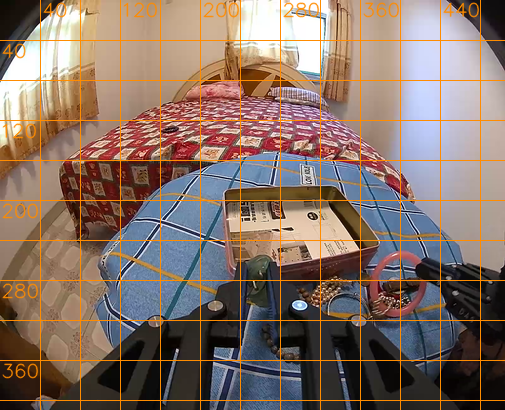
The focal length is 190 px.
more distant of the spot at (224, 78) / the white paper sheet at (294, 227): The spot at (224, 78).
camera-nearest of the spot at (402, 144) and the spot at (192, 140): The spot at (192, 140).
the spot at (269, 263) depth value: 112 mm.
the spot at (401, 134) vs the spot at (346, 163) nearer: The spot at (346, 163).
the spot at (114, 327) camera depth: 144 mm.
